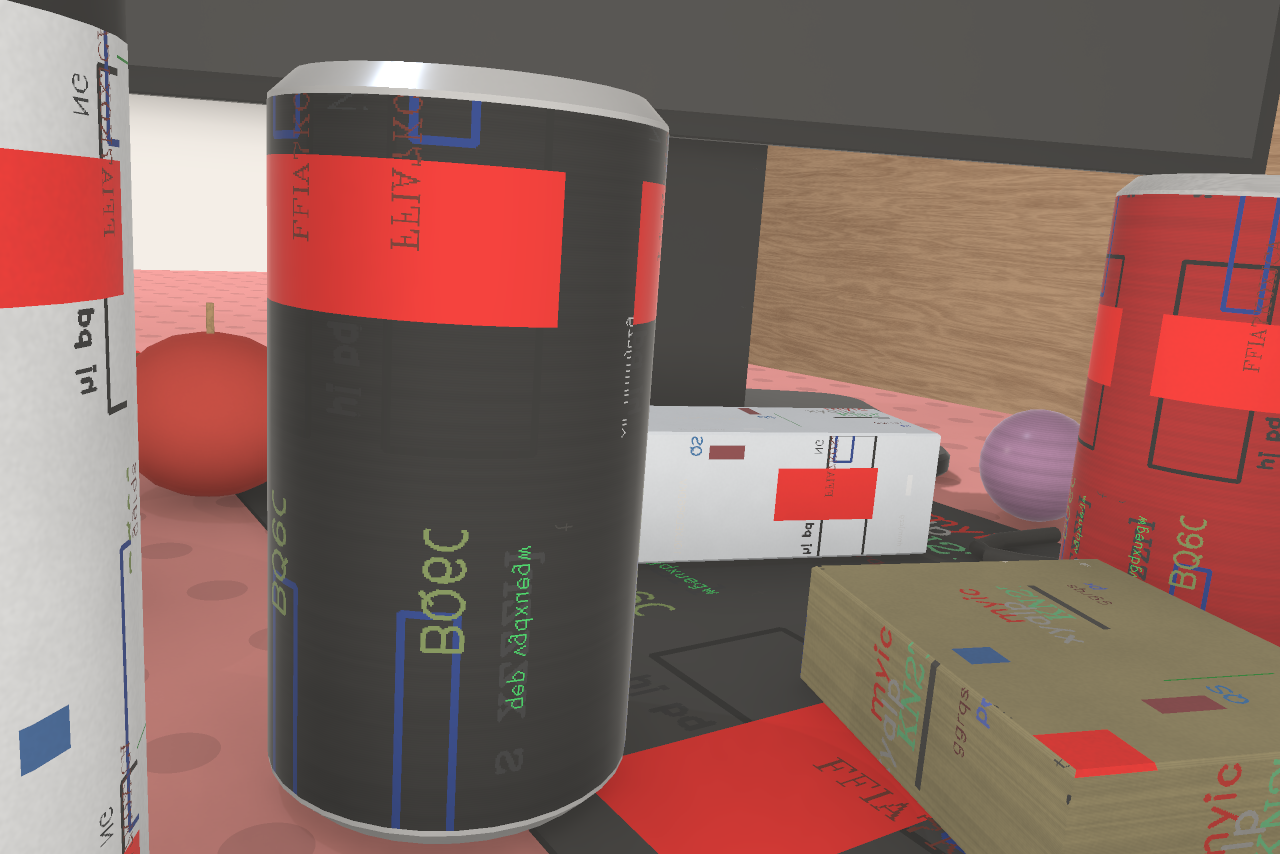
### What distance separates the ball near (1030, 464) from the monitor near (788, 93), in centimetres? Answer in a sentence.
Measured point to point, the ball near (1030, 464) and the monitor near (788, 93) are 21.9cm apart.

### What distance separates the can near (455, 439) from pixel (43, 737), in centimetres? Answer in a sentence.
Measured point to point, the can near (455, 439) and pixel (43, 737) are 6.6cm apart.

### What distance separates pixel (1181, 264) from pixel (533, 113), in centimetres? Answer in a sentence.
Measured point to point, pixel (1181, 264) and pixel (533, 113) are 16.8cm apart.

